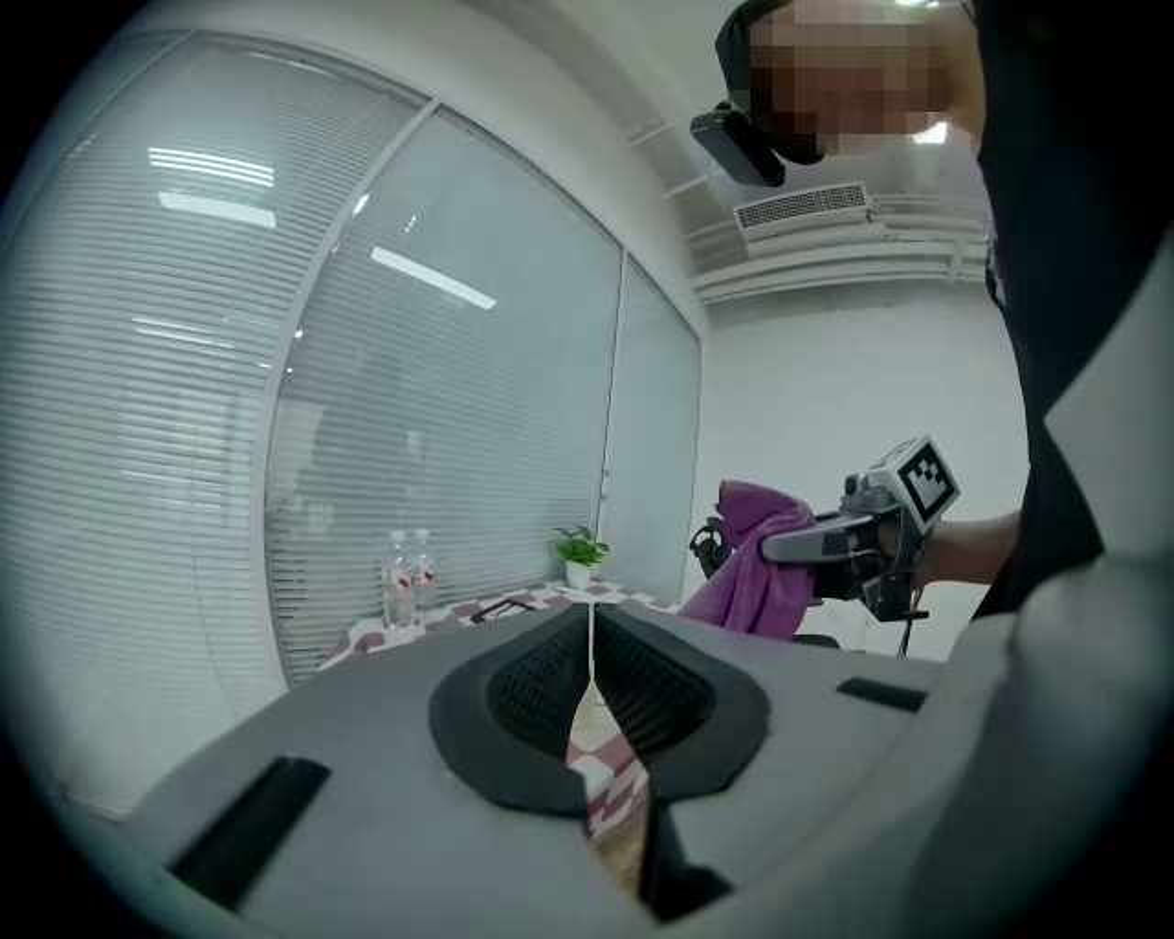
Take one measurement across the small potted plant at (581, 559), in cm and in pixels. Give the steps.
True size: about 17.0 cm
Opposite edges: (561, 542), (597, 572)
Size in pixels = sqrt((597 - 561)^2 + (572 - 542)^2) = 47 px
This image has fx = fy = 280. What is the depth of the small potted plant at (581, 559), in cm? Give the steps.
Distance from the camera = focal length * true size / size in pixels = 280 * 17.0 / 47 = 101.3 cm
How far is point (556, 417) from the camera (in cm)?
99.2
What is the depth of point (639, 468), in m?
1.403
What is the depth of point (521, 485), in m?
0.893
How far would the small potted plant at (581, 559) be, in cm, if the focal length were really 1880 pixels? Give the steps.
Distance from the camera = focal length * true size / size in pixels = 1880 * 17.0 / 47 = 680.0 cm
